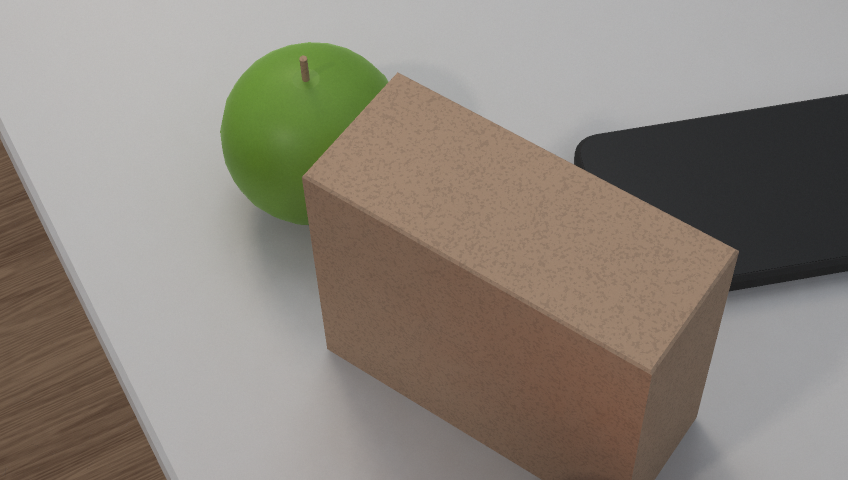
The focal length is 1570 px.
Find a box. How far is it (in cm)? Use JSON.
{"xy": [512, 289], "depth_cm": 41.5}
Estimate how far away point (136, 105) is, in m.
0.578
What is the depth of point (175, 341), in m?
0.521
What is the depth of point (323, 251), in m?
0.465
